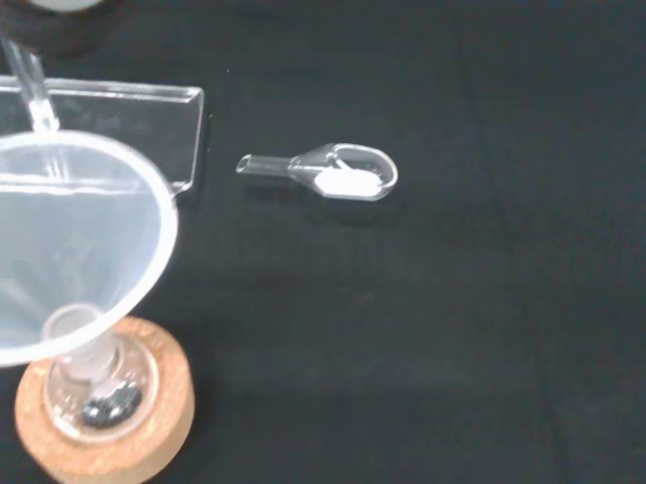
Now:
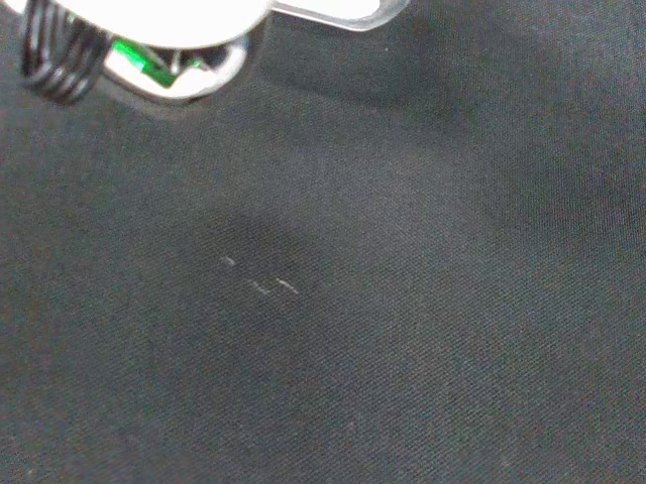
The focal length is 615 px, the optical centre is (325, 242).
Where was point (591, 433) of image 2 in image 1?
[497, 329]
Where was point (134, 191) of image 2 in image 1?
[307, 268]
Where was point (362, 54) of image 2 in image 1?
[380, 206]
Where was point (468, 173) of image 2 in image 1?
[432, 244]
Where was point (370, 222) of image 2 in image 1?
[397, 267]
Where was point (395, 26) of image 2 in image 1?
[388, 196]
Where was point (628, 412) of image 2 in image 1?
[511, 321]
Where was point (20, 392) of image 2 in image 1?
[288, 338]
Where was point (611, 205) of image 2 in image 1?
[493, 248]
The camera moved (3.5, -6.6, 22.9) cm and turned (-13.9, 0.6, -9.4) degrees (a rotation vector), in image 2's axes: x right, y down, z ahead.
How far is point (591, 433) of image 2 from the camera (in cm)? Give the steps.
Same point in image 1: (497, 329)
Lens distortion: small
Without the rotation = (497, 329) rotated by (13.9, -0.6, 9.4) degrees = (484, 206)
Parallax in y = 206 - 433 = -227 px
Pixels from centre = 206 - 242 = -36 px
Depth = (focal length * move down - pixels from centre * move ahead) / parallax = (615 * (-6.6) - (-36) * 22.9) / (-227) = (-4059 - (-824.4)) / (-227) = -3234.6 / (-227) = 14.2 cm
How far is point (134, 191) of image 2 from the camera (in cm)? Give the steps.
Same point in image 1: (307, 268)
Lens distortion: small
Without the rotation = (307, 268) rotated by (13.9, -0.6, 9.4) degrees = (308, 114)
Parallax in x = 308 - 134 = 174 px
Pixels from centre = 308 - 325 = -17 px
Depth = (focal length * move right - pixels from centre * move ahead) / parallax = (615 * 3.5 - (-17) * 22.9) / 174 = (2152.5 - (-389.3)) / 174 = 2541.8 / 174 = 14.6 cm
